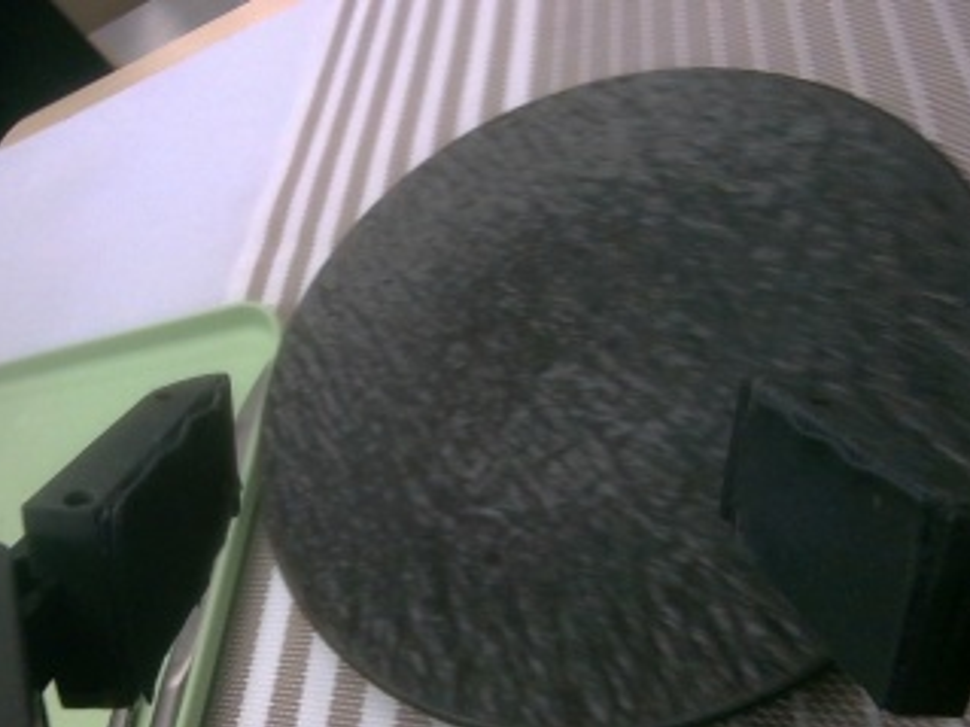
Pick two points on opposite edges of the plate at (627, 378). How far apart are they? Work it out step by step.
Real size ≈ 19.5 cm
Edges: (363, 672), (903, 123)
Size in the image = √((903 - 363)² + (672 - 123)²) = 770 px
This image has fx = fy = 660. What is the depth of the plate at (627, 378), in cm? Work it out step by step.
Distance = focal length · real size / size in the image = 660 · 19.5 / 770 = 16.7 cm
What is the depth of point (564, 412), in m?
0.189
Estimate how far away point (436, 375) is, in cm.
21.7
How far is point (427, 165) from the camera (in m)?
0.258
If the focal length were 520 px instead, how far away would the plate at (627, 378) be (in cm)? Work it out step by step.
Distance = focal length · real size / size in the image = 520 · 19.5 / 770 = 13.2 cm
